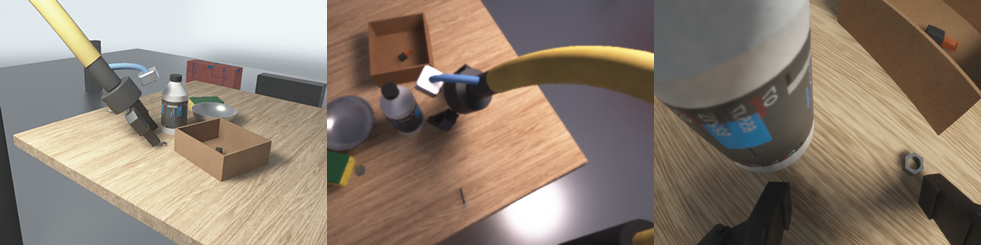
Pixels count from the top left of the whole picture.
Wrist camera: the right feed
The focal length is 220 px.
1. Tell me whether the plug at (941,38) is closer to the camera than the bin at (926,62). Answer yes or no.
no
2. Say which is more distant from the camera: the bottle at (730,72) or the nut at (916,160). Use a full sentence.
Of the bottle at (730,72) and the nut at (916,160), the camera is farther from the nut.
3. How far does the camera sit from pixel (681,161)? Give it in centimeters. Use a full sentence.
From the lens, pixel (681,161) is about 13.5cm away.
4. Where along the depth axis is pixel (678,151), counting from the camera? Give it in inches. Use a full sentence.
Seen from the camera, pixel (678,151) lies at a depth of 5.4in.
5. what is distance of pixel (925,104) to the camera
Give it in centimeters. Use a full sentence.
Pixel (925,104) is at a depth of 14.1cm.
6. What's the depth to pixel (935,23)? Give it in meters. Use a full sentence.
From where the picture was taken, pixel (935,23) is about 0.192m away.
